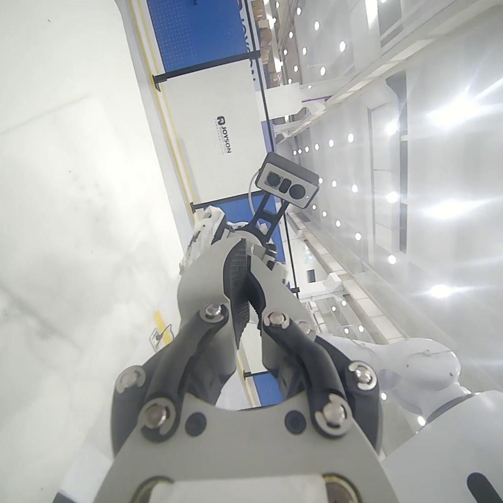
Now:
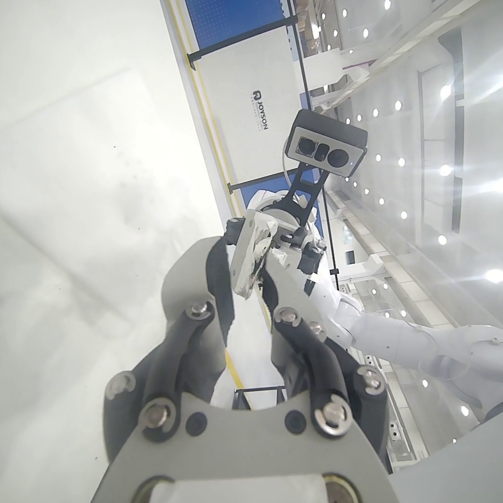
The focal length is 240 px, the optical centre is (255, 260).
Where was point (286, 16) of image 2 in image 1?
[250, 50]
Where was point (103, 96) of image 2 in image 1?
[61, 122]
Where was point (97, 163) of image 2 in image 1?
[51, 187]
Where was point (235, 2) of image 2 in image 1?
[202, 32]
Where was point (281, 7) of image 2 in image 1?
[246, 40]
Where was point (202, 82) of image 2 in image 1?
[167, 103]
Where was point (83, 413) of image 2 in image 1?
[27, 444]
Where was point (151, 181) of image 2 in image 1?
[107, 204]
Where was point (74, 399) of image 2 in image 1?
[17, 429]
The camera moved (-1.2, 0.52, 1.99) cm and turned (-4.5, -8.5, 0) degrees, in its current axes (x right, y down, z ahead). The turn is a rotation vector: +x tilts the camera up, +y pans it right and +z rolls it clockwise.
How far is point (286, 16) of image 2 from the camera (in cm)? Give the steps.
Match in image 1: (250, 50)
Lens distortion: too large to triangulate
Depth by eye ≈ 220.6 cm
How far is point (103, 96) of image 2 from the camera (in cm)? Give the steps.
Match in image 1: (61, 122)
Lens distortion: too large to triangulate
Depth by eye ≈ 26.7 cm
